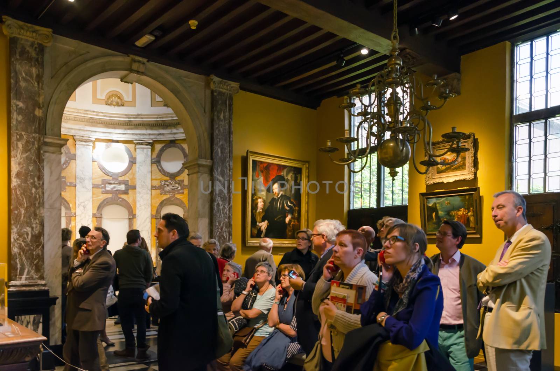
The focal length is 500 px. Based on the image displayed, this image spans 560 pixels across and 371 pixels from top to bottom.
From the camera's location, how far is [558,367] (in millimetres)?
6848

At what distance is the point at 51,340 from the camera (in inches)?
290

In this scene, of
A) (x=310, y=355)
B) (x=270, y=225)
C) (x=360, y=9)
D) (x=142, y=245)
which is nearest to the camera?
(x=310, y=355)

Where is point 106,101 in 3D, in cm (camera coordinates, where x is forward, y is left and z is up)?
(1381, 481, 233)

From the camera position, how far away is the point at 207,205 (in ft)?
31.6

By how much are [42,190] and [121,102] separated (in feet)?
22.7

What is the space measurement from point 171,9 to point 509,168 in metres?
5.85

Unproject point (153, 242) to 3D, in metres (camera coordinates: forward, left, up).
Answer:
(13.59, 3.45, -1.55)

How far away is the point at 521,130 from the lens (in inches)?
317

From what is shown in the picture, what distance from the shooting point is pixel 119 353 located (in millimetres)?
7332

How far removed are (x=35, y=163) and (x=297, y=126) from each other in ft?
18.9

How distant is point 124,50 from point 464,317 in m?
7.12

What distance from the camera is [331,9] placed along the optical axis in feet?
22.5

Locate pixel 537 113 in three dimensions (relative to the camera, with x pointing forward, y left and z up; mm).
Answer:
(7797, -4045, 1123)

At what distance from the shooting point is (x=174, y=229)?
12.7 feet

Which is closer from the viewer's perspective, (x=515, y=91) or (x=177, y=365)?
(x=177, y=365)

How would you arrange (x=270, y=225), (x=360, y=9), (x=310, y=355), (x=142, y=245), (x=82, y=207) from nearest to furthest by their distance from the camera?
(x=310, y=355), (x=360, y=9), (x=142, y=245), (x=270, y=225), (x=82, y=207)

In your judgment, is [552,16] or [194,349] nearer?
[194,349]

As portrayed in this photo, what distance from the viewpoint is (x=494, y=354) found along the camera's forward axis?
11.7 feet

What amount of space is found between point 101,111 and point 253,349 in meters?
10.4

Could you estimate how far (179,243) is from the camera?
386cm

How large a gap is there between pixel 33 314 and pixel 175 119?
7.26m

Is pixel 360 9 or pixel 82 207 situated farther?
pixel 82 207
